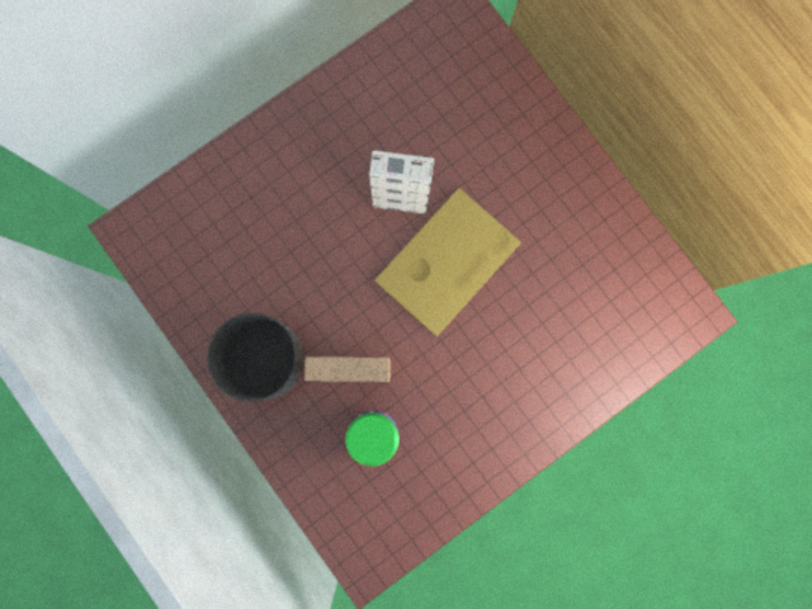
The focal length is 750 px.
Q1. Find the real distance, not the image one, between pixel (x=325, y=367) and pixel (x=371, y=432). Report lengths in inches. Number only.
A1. 5.0

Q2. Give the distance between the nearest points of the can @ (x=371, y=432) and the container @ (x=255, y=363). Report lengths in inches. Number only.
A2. 4.3

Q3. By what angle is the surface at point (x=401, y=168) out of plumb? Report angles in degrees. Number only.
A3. 90

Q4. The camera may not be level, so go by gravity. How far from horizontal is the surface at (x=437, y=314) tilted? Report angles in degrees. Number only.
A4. 0

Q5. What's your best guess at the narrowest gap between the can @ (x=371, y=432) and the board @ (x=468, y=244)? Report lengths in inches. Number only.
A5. 5.6

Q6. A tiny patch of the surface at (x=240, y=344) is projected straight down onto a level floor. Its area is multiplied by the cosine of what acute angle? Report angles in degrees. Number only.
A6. 0

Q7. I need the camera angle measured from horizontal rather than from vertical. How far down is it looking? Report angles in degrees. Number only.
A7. 84

